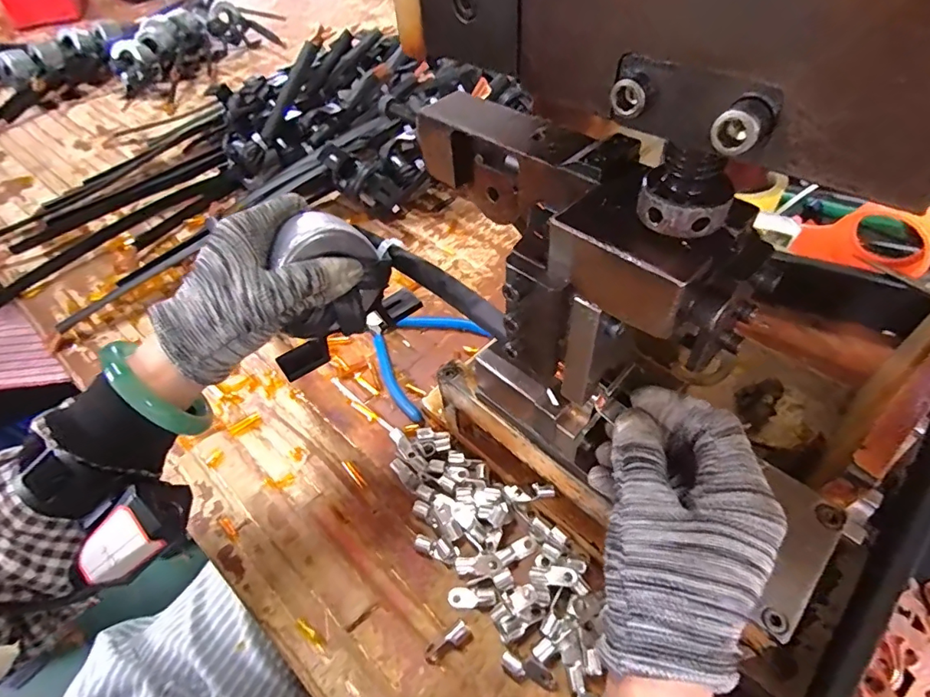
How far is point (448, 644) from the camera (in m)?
0.30
